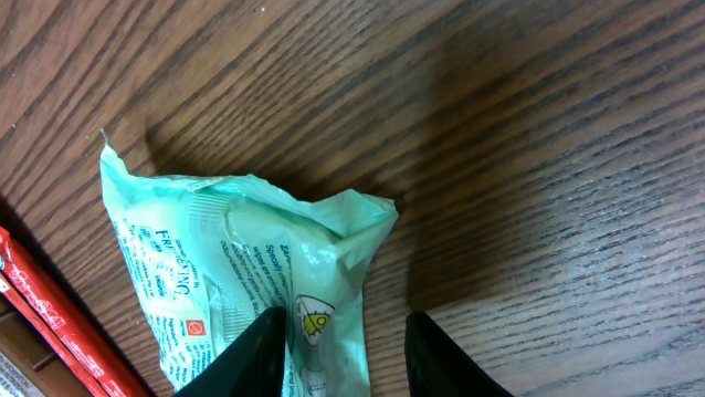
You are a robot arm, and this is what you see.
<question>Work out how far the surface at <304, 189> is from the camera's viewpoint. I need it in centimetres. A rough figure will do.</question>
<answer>around 10 cm</answer>
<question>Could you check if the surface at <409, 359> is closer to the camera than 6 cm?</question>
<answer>no</answer>
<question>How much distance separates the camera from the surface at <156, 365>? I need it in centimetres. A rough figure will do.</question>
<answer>around 16 cm</answer>
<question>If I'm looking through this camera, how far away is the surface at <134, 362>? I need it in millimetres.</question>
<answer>around 160 mm</answer>
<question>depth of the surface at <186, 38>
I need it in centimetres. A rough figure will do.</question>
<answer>around 9 cm</answer>
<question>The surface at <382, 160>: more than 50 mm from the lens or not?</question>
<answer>yes</answer>
